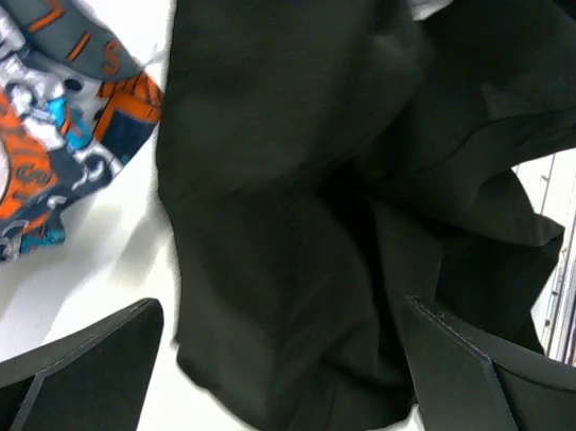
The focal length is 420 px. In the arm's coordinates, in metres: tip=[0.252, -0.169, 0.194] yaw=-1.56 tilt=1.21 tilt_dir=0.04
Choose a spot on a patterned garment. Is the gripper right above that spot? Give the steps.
Patterned garment: at (55, 106)
Spot straight below the gripper: (309, 357)
Gap right in the image ~ -0.126 m
Gap up in the image ~ 0.119 m
Image right, in the arm's axes = (cos(yaw), sin(yaw)) = (cos(-1.56), sin(-1.56)) = (0.011, -1.000)
Image up, in the arm's axes = (-sin(yaw), cos(yaw)) = (1.000, 0.011)
Move = gap right * image right + gap up * image up = -0.126 * (0.011, -1.000) + 0.119 * (1.000, 0.011) = (0.118, 0.127) m
Target = tip + move = (0.252, -0.169) + (0.118, 0.127) = (0.370, -0.042) m
Distance to move = sqrt(0.118**2 + 0.127**2) = 0.173 m
Lined up (within 0.02 m)? 0.173 >= 0.02, so no
